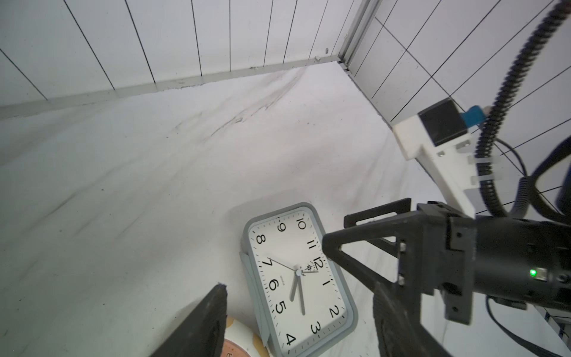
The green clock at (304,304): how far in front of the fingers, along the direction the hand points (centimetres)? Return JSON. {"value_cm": 7.0}
